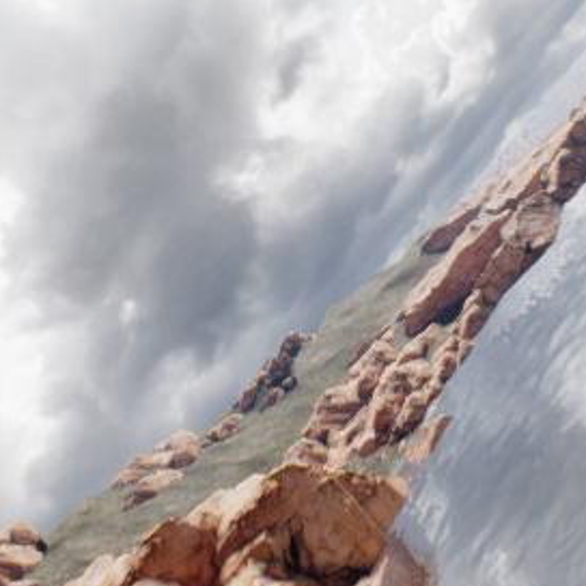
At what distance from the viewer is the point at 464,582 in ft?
263

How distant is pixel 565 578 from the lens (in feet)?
206

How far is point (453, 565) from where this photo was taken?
281ft

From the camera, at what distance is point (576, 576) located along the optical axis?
61.6 m
